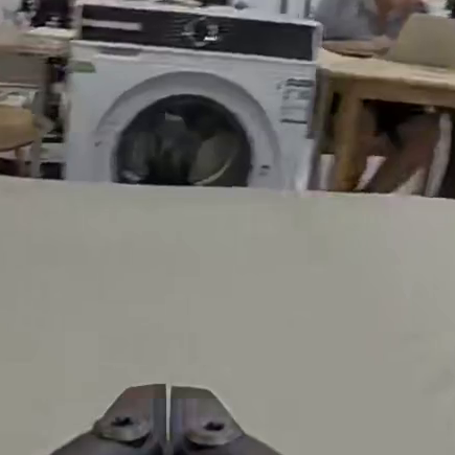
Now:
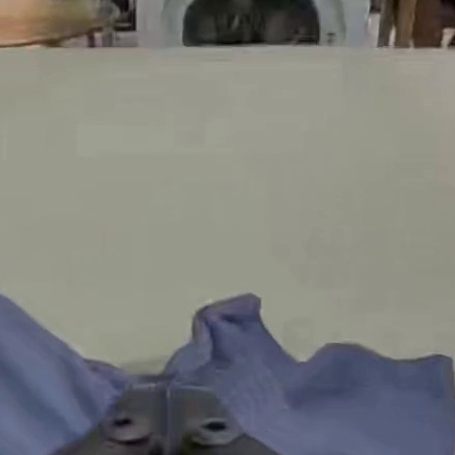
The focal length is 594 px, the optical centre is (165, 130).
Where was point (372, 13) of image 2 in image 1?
[307, 144]
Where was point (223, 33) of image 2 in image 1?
[152, 155]
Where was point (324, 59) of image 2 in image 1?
[261, 203]
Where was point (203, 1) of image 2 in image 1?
[136, 124]
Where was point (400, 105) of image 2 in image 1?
[340, 263]
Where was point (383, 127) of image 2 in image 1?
[323, 291]
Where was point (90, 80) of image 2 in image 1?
[15, 218]
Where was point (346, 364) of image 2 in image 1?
out of view
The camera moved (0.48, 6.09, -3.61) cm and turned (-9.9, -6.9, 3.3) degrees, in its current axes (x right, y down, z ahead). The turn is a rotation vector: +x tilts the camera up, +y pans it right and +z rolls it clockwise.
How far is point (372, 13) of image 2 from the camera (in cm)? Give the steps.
Match in image 1: (307, 144)
Lens distortion: too large to triangulate
Depth ≈ 141.8 cm
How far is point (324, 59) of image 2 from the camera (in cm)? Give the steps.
Match in image 1: (261, 203)
Lens distortion: too large to triangulate
Depth ≈ 93.3 cm
